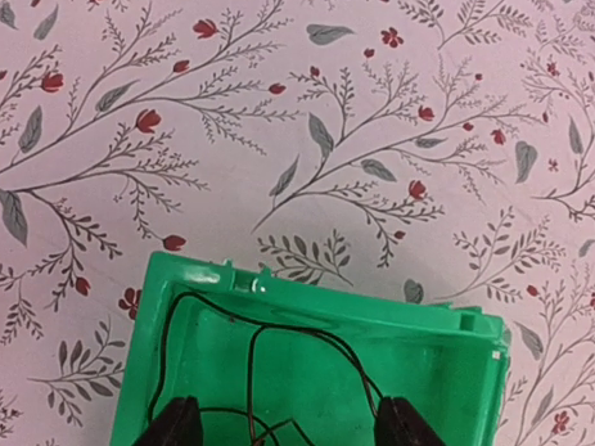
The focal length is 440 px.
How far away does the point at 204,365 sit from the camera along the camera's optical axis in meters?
0.22

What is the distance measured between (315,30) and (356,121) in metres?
0.07

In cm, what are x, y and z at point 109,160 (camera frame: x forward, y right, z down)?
(23.5, -10.8, -3.5)

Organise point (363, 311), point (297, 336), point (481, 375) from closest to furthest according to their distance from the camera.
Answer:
point (363, 311), point (481, 375), point (297, 336)

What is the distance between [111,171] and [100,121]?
33 millimetres

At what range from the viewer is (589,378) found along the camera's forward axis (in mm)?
246

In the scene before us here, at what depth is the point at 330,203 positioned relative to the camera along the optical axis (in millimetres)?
247

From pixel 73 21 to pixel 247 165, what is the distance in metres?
0.16

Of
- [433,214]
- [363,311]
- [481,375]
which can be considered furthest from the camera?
[433,214]

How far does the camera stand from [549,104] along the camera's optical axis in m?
0.29

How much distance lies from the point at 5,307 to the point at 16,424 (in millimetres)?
68

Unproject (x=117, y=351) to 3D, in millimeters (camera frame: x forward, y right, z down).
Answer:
(214, -95, 69)

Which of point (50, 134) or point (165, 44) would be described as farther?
point (165, 44)

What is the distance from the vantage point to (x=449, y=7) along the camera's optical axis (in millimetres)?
295

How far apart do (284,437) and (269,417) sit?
0.047ft

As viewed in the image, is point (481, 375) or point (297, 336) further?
point (297, 336)

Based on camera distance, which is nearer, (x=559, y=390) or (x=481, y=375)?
(x=481, y=375)

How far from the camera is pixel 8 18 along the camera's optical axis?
244mm

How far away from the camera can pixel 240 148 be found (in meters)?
0.25

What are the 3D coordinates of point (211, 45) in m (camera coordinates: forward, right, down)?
(0.259, -0.055, -0.112)

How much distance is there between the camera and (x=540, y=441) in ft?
0.76

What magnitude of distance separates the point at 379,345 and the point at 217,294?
11.2cm

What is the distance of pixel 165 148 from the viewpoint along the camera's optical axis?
241 mm
